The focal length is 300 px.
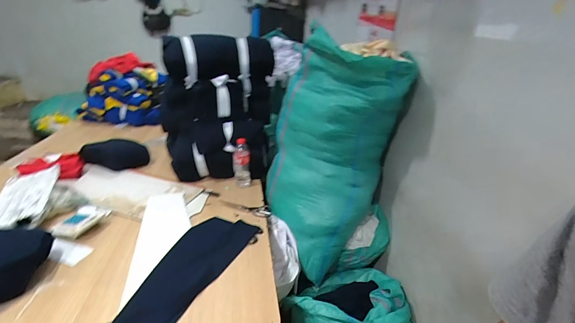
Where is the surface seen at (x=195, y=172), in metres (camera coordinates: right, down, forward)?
(-0.411, 0.051, 1.355)

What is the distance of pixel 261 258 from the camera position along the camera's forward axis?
947 millimetres

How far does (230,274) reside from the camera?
872 mm

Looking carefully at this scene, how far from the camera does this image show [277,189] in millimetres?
1282

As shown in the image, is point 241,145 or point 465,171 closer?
point 465,171

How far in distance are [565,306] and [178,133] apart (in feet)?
4.57

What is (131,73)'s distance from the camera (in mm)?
2162

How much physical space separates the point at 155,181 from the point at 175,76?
1.677 feet

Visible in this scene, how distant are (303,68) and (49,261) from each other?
104.2 centimetres

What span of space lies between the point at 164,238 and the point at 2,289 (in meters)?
0.40

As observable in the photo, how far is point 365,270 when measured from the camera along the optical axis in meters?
1.30

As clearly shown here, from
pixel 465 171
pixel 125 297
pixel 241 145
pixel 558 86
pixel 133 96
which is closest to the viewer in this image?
pixel 125 297

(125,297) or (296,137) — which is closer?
(125,297)

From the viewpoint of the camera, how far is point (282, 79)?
1994mm

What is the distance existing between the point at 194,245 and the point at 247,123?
0.69 m

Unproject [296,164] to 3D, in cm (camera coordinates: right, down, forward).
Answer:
(3.5, 1.2, 124.0)

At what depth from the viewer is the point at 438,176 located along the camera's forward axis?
1.06 meters

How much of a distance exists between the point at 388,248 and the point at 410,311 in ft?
0.97

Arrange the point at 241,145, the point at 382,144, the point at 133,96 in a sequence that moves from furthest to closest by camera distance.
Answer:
the point at 133,96, the point at 241,145, the point at 382,144

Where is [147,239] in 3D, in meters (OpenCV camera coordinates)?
(-0.457, 0.253, 0.984)

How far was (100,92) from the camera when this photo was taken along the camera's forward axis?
2065mm

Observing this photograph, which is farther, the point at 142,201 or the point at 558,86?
the point at 142,201

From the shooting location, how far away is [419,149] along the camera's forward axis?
3.467 feet
